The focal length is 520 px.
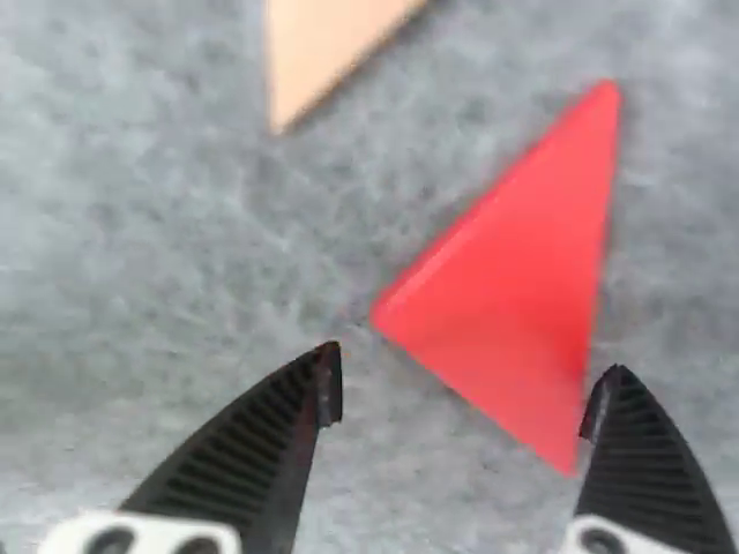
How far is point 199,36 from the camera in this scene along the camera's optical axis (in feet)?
0.336

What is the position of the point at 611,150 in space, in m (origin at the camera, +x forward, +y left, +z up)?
(0.099, -0.044, 0.024)

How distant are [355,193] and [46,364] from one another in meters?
0.100

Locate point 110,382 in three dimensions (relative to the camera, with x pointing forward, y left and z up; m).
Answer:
(0.144, 0.074, -0.029)

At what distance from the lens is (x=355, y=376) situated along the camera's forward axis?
0.450ft

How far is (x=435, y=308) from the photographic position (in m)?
0.116

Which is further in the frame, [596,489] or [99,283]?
[99,283]

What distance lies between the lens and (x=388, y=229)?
4.63 inches

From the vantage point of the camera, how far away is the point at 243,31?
102mm

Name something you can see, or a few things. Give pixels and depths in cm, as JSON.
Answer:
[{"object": "tan triangle", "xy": [325, 39], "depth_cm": 9.4}, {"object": "red triangle", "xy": [520, 290], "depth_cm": 11.3}]

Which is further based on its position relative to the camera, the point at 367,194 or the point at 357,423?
the point at 357,423

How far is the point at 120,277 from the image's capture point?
12.9 cm

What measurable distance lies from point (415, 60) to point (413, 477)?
0.112 m

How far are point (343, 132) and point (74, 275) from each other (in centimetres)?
7.7

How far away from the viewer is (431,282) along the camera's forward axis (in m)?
0.113

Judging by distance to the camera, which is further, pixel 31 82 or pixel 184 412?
pixel 184 412

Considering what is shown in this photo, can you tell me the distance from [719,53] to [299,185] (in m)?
0.085

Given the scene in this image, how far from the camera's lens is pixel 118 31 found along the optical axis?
0.103 metres
